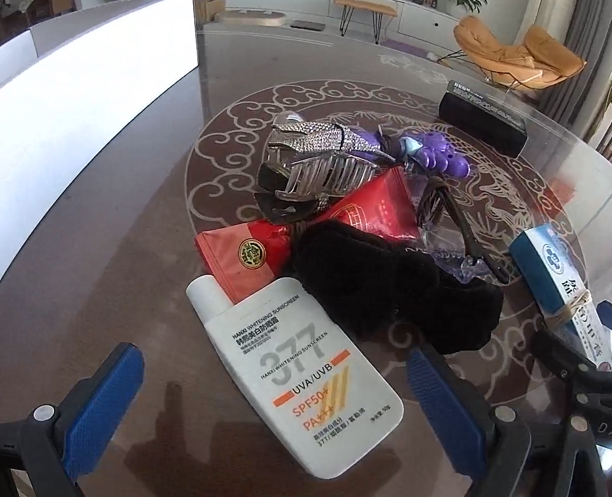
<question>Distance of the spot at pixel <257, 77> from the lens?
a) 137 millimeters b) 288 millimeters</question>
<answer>b)</answer>
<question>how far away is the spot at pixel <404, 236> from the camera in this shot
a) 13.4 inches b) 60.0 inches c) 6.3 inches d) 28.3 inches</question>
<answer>c)</answer>
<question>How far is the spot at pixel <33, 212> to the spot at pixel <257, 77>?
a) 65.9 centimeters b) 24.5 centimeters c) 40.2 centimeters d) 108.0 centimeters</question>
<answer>b)</answer>
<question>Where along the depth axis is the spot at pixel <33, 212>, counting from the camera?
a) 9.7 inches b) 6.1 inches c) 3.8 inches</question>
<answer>b)</answer>
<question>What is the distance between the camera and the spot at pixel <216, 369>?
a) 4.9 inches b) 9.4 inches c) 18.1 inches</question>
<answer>a)</answer>
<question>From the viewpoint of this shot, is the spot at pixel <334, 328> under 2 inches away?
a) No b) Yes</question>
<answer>a)</answer>
